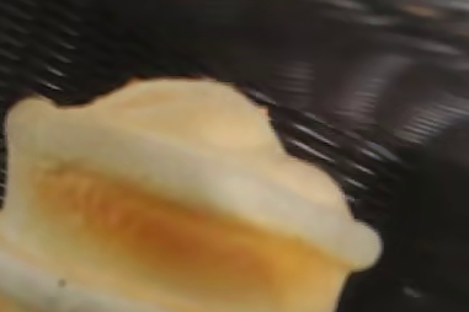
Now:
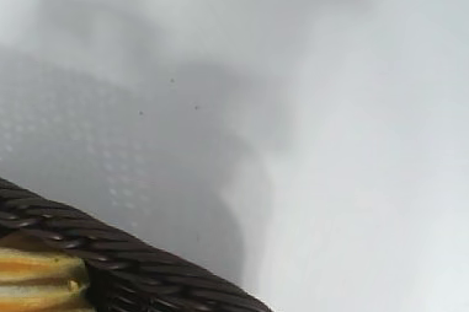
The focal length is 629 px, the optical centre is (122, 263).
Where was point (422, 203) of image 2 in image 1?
out of view
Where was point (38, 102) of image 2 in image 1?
out of view
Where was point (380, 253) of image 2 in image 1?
out of view
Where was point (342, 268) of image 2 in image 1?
out of view
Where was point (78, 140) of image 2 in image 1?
out of view
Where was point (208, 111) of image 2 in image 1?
out of view
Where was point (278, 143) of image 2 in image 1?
out of view
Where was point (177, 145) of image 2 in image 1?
out of view
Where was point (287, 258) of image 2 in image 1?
out of view
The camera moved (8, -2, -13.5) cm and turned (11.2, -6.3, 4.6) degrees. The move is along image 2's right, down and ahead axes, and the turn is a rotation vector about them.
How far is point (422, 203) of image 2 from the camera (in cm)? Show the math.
In image 1: out of view, so can't triangulate
Depth by eye ~ 29.3 cm
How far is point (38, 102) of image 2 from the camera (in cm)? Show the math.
In image 1: out of view, so can't triangulate
Depth by eye ~ 35.0 cm
